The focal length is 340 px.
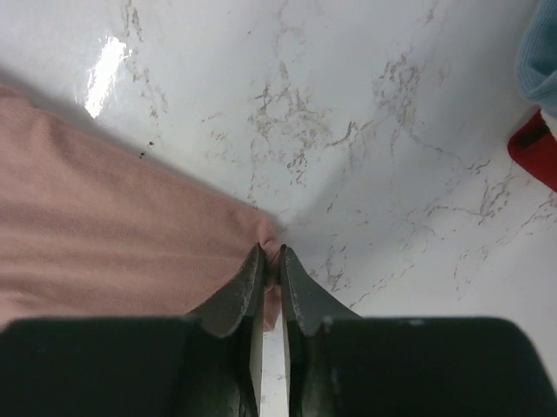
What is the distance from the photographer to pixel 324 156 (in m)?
0.140

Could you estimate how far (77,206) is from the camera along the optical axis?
0.450 ft

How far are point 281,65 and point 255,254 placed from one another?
0.073 m

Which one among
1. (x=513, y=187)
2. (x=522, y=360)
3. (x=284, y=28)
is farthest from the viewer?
(x=513, y=187)

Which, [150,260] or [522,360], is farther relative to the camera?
[150,260]

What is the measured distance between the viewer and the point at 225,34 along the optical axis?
0.405 feet

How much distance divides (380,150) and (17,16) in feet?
0.470

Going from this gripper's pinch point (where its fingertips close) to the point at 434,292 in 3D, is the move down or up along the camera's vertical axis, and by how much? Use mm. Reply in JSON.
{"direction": "down", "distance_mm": 20}

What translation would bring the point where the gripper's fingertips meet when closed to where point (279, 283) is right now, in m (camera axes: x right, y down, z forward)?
(0.003, 0.013, 0.003)

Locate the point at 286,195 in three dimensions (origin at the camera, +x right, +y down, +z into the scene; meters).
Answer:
(0.004, -0.006, 0.145)

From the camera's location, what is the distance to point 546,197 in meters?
0.148

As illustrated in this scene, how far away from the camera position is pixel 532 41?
0.091 metres

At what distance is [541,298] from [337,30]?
0.160 metres

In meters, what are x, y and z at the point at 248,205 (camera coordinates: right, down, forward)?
(-0.012, -0.002, 0.147)

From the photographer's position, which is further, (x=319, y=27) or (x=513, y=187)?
(x=513, y=187)

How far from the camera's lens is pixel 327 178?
0.143 meters

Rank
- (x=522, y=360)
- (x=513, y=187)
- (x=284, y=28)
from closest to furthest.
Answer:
(x=522, y=360), (x=284, y=28), (x=513, y=187)

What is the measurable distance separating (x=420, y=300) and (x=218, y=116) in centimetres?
12.7

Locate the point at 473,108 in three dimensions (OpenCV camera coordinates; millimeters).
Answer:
(78, -40, 134)

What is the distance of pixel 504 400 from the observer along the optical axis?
0.029 m

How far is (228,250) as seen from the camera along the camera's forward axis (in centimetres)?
14.9

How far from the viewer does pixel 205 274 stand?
15.2 centimetres

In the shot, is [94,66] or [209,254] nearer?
[94,66]

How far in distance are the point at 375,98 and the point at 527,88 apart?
0.056 meters

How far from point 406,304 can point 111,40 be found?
6.69 inches

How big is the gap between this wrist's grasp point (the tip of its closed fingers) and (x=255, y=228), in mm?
14

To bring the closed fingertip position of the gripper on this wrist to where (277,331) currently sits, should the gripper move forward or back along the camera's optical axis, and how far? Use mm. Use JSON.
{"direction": "forward", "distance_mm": 21}
